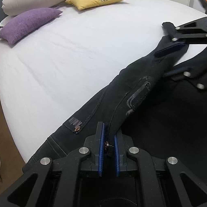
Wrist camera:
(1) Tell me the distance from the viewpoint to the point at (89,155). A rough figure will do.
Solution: 8 cm
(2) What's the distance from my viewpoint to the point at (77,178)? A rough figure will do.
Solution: 6 cm
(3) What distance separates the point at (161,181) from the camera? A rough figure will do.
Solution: 7 cm
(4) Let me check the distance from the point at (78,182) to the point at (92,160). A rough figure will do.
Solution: 2 cm
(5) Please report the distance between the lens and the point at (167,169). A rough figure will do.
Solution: 6 cm
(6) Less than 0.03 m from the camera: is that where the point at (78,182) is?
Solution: no
